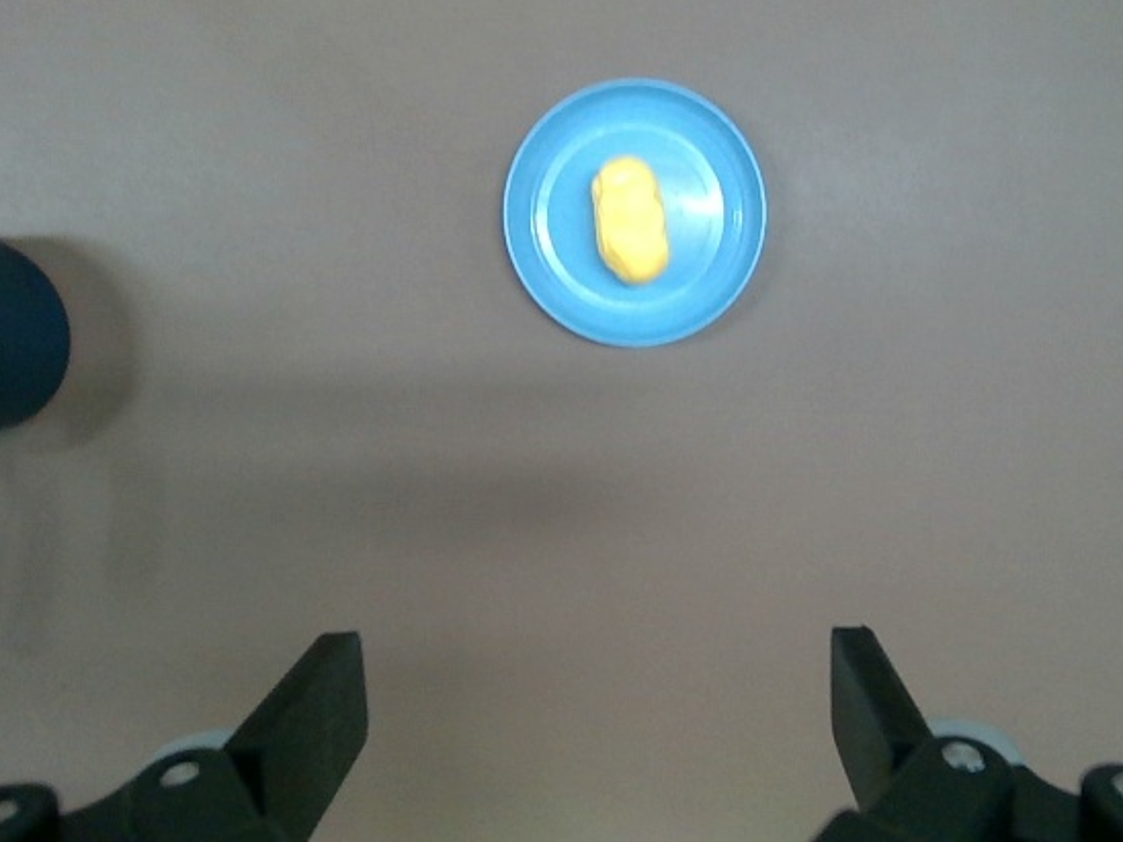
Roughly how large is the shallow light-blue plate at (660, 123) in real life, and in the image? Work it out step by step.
Real size ≈ 19.8 cm
Edge pixels: (635, 80), (635, 345)
Size in the image = 345 - 80 = 265 px
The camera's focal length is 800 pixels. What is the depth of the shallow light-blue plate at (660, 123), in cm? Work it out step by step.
Distance = focal length × real size / size in the image = 800 × 19.8 / 265 = 59.8 cm
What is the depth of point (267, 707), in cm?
11.9
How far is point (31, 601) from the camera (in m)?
0.660
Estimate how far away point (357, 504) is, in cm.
64.6
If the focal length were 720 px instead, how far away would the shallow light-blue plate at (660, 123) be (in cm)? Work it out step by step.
Distance = focal length × real size / size in the image = 720 × 19.8 / 265 = 53.8 cm
